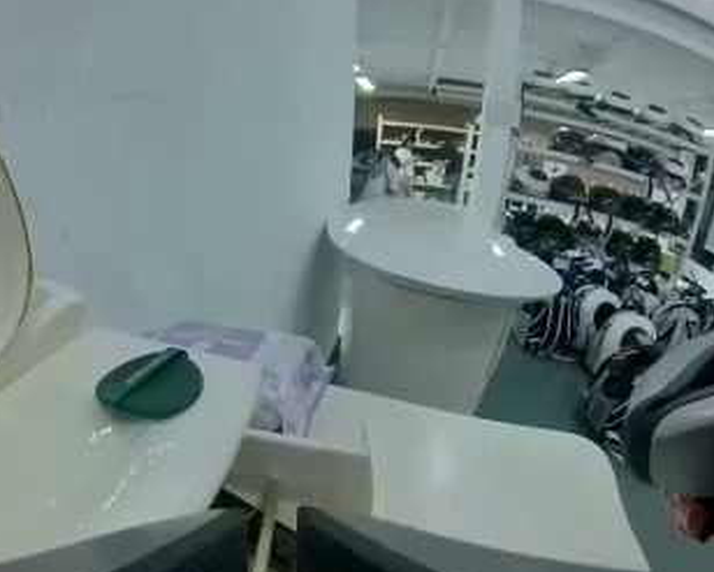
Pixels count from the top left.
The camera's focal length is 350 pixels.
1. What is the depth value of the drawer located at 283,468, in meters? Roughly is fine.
Close to 0.18m.
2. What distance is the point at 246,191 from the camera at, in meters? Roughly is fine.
Depth: 0.51m.
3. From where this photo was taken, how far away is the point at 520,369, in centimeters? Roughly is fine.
That's 180cm.
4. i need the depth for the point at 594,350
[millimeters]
I'd estimate 1831mm.
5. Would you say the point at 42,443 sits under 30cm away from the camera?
Yep.
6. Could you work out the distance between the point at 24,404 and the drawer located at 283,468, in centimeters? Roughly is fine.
15cm or so.
